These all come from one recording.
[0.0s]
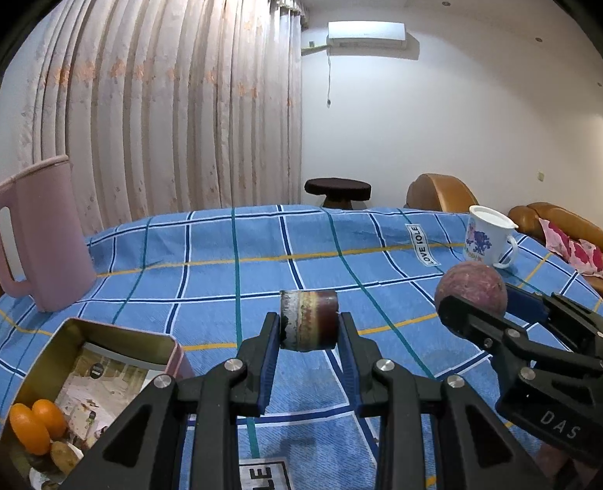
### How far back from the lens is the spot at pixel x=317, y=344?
4 inches, roughly.

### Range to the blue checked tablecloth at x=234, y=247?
It's roughly 14 inches from the lens.

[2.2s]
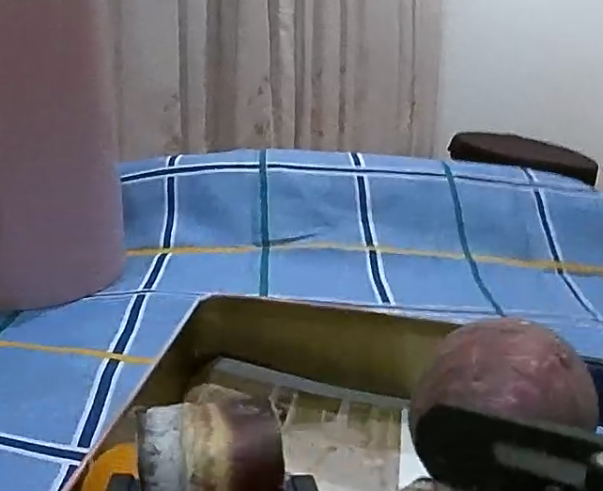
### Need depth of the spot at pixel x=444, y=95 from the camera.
It's 104 inches away.

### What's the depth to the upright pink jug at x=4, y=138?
Maybe 12 inches.

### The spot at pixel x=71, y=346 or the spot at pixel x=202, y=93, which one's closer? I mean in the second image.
The spot at pixel x=71, y=346 is in front.

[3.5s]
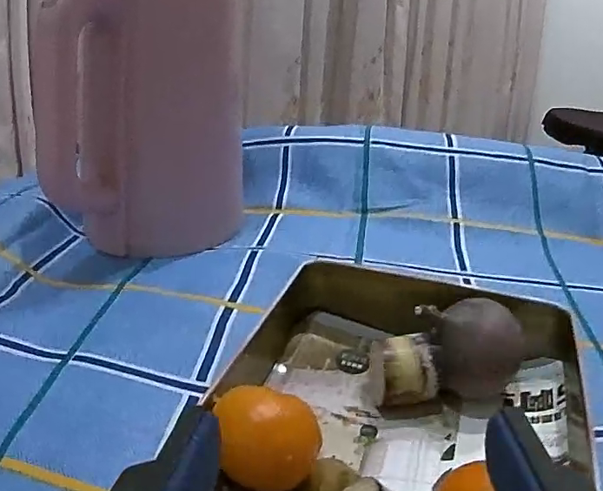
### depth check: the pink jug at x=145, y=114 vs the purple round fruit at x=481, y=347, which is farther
That would be the pink jug.

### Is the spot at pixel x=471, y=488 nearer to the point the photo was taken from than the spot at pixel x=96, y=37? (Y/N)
Y

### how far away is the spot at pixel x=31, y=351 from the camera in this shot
Looks like 11 inches.

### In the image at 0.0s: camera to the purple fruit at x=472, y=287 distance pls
Approximately 4 inches.

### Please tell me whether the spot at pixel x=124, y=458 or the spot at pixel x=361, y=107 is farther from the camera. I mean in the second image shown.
The farther one is the spot at pixel x=361, y=107.

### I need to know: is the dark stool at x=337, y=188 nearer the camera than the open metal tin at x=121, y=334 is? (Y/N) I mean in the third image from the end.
N

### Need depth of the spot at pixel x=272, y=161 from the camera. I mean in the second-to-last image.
About 19 inches.

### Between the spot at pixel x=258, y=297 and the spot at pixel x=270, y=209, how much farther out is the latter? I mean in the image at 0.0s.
Estimated 5 inches.

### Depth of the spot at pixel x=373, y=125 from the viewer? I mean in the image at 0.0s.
Depth: 86 inches.

